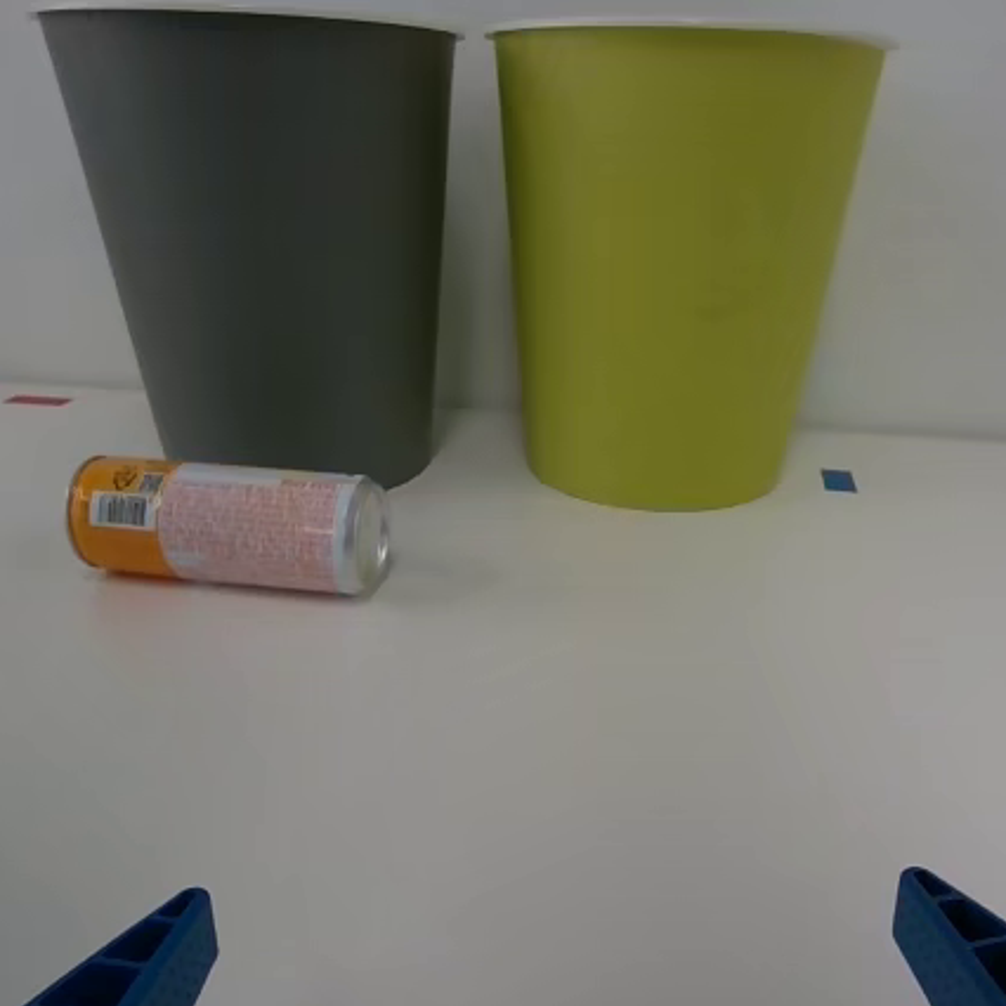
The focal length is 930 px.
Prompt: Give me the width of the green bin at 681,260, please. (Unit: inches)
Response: 6.6 in

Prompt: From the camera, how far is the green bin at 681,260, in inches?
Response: It's 17.5 in away.

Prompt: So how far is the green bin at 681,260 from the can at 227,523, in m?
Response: Looks like 0.245 m.

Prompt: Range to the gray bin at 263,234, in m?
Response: Looks like 0.429 m.

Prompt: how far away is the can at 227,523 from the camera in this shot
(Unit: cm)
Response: Approximately 39.3 cm.

